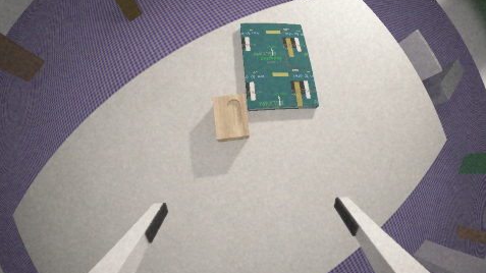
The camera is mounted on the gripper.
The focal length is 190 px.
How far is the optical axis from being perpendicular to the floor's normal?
Roughly 82 deg.
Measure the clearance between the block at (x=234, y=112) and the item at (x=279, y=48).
Roughly 0.6 cm.
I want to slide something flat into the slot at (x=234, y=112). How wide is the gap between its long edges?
Roughly 2.3 cm.
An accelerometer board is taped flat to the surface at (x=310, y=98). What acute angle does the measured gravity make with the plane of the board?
Roughly 90 deg.
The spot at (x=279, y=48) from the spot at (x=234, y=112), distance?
Roughly 18.1 cm.
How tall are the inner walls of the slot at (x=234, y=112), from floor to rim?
Roughly 0.6 cm.
